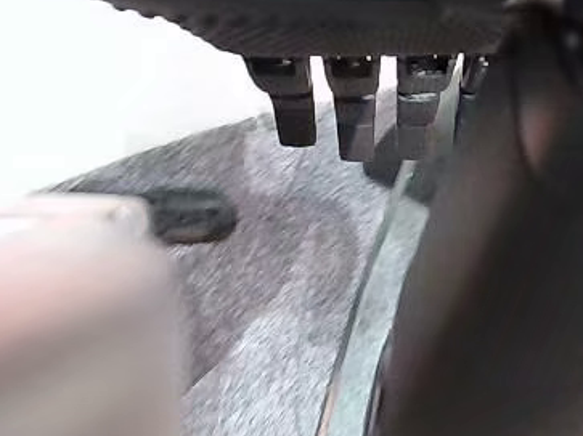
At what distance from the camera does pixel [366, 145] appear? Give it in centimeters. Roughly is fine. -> 19 cm
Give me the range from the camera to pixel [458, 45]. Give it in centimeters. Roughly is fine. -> 7 cm
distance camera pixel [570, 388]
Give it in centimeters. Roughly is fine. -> 6 cm
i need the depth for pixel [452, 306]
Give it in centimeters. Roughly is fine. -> 7 cm
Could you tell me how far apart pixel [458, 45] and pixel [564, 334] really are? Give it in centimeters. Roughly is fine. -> 4 cm
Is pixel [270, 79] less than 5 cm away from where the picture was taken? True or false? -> false
